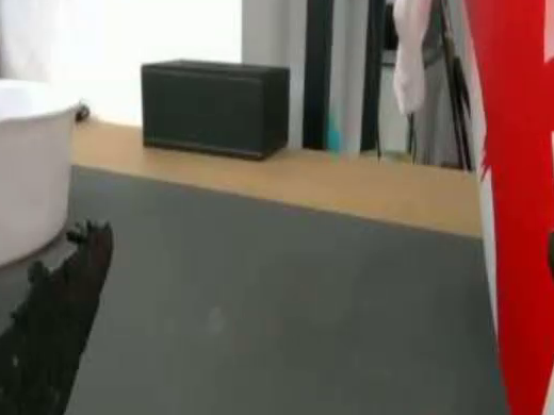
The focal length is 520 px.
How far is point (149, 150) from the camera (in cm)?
79.5
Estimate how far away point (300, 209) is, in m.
0.58
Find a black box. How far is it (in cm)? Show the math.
Pixel: (199, 106)
Edges: (143, 105), (287, 114)
Size in the image = √((287 − 143)² + (114 − 105)²) = 144 px
True size ≈ 22.2 cm
Distance from the camera = focal length × true size / size in the image = 520 × 22.2 / 144 = 80.2 cm
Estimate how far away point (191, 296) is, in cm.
40.4
